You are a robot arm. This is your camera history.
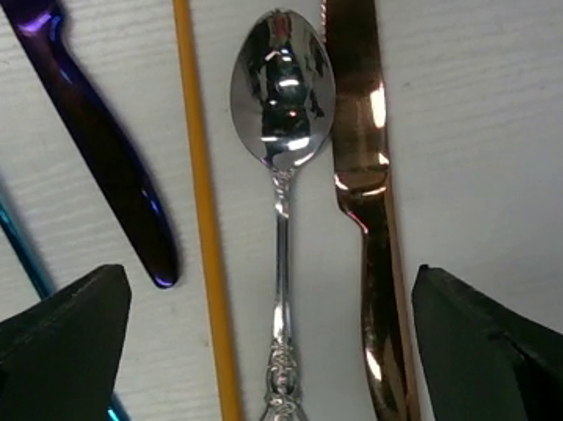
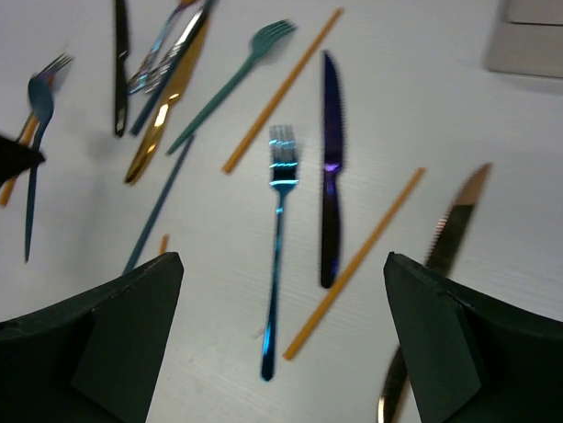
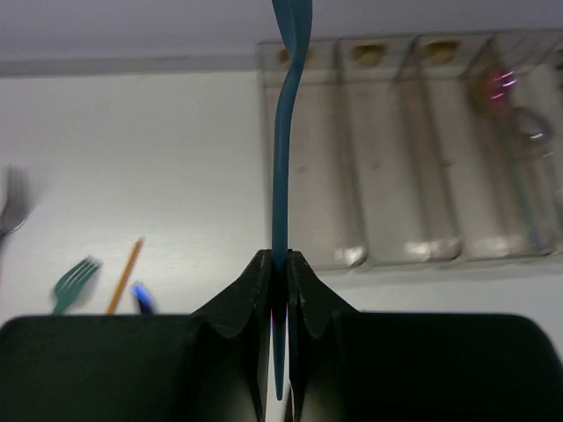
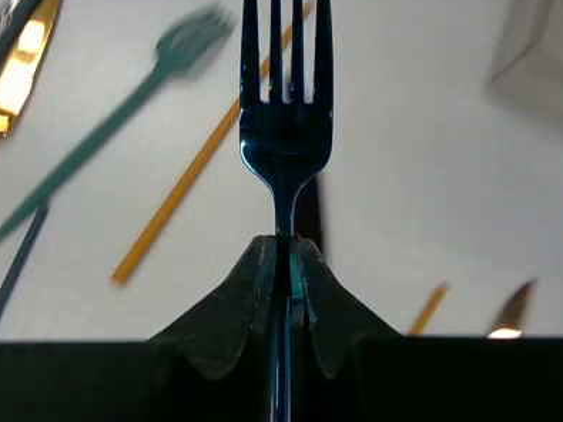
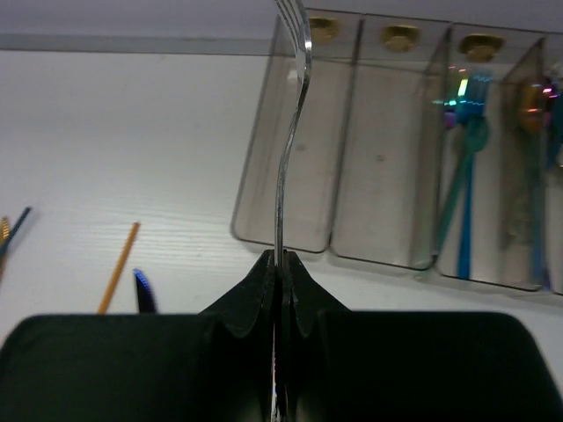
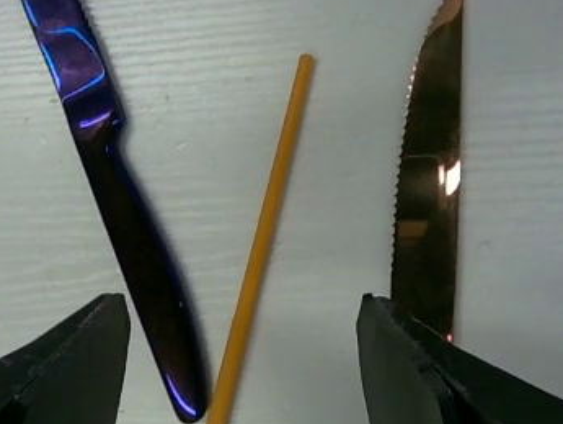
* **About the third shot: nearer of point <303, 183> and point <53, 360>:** point <53, 360>
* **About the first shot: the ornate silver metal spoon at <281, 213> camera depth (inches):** 8.5
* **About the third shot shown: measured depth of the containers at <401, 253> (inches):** 13.4
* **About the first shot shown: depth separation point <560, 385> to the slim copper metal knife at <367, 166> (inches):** 5.4
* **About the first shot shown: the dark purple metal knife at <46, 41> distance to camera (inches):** 8.3
